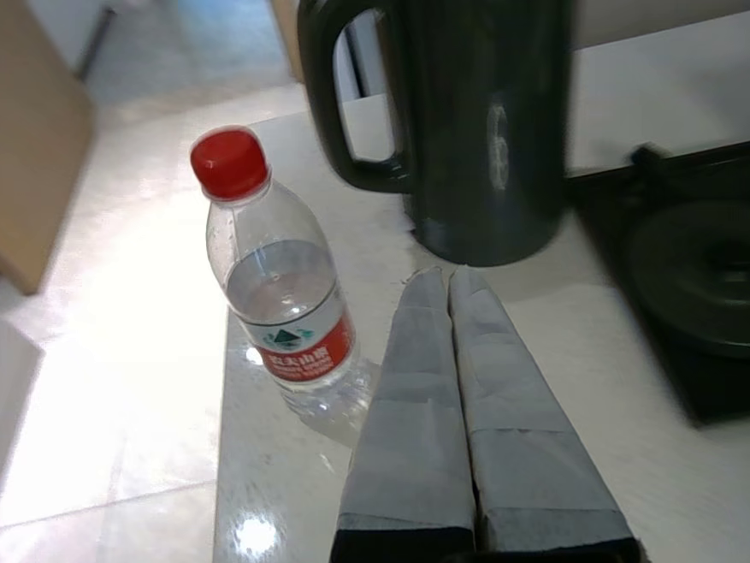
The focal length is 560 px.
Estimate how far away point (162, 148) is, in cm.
235.1
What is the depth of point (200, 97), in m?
2.558
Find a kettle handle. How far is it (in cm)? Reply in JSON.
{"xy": [380, 176], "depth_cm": 41.4}
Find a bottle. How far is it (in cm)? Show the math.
Position in the image: (269, 255)
Opposite edges: (230, 307), (332, 258)
Span in the image = sqrt((332 - 230)**2 + (307 - 258)**2) = 113 px
Physical span ~ 6.2 cm
Depth = focal length * physical span / span in the image = 560 * 6.2 / 113 = 30.7 cm
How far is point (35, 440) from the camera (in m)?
1.486
